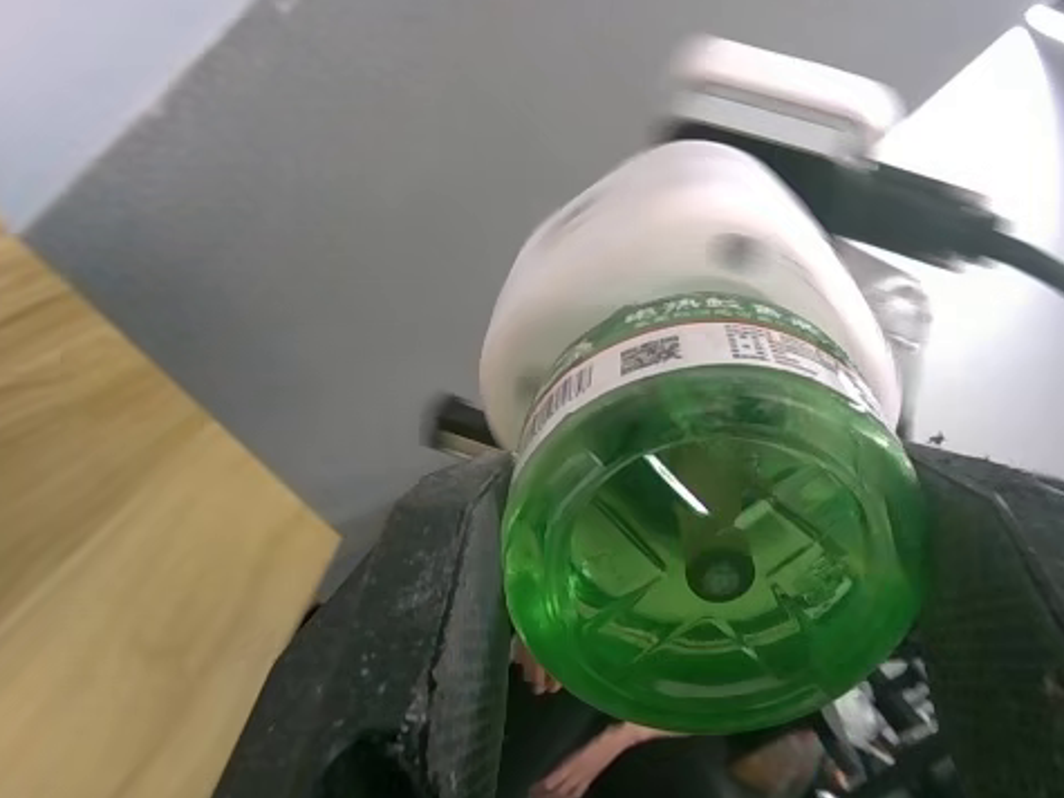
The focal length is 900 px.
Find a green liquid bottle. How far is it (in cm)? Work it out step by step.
Pixel: (715, 525)
Endpoints: (714, 294), (714, 731)
Apparent size = 731 - 294 = 437 px
True size ≈ 4.5 cm
Distance = focal length × true size / apparent size = 900 × 4.5 / 437 = 9.3 cm
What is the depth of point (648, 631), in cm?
9.1
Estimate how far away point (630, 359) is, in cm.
8.6
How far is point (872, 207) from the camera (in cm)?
16.6
